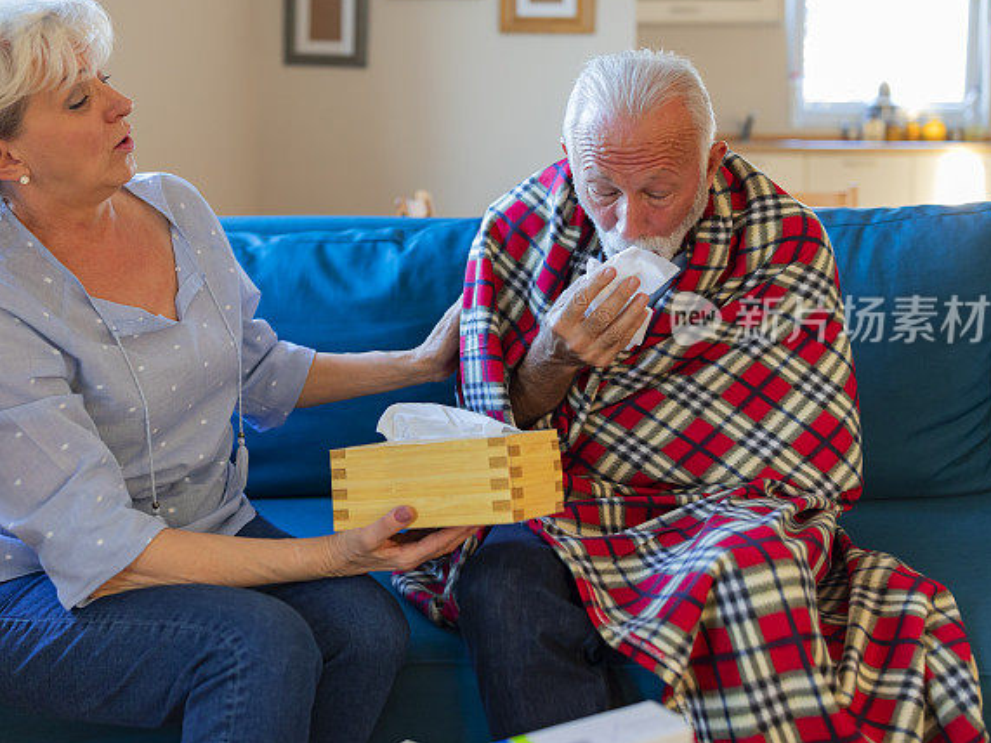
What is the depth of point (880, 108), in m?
6.566
